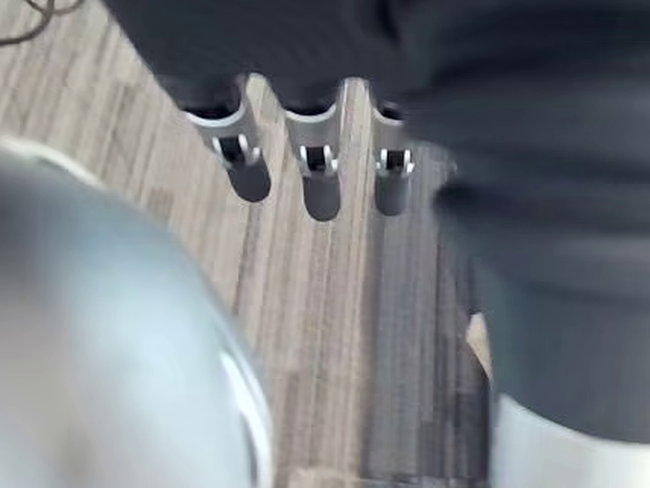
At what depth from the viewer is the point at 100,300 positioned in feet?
0.488

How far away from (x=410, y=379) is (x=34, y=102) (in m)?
0.588

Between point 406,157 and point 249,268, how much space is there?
49.7cm

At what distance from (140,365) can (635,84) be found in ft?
0.497

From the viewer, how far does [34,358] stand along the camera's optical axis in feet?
0.425

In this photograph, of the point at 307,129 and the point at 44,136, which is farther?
the point at 44,136

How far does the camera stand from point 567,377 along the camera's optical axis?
0.049 metres

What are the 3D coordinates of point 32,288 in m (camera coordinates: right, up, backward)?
(-0.063, -0.010, -0.106)

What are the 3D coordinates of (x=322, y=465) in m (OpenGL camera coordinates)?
(-0.003, -0.277, -0.561)

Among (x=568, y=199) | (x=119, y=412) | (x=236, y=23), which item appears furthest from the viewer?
(x=119, y=412)

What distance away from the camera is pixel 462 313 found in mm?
678

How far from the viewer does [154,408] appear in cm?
14.8

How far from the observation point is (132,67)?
25.61 inches

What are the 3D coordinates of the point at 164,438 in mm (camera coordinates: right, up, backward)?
(-50, -61, -147)

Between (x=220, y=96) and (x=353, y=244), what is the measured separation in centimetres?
54.6

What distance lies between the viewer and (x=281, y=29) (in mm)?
65

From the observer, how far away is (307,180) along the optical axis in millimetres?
200

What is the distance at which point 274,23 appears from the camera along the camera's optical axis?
0.210ft

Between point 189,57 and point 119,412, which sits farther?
point 119,412

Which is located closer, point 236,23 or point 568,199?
point 568,199

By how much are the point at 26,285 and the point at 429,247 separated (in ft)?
2.080

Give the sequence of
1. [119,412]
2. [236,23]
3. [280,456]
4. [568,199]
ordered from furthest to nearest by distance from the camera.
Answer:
[280,456], [119,412], [236,23], [568,199]

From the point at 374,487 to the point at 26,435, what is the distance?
53.8 cm
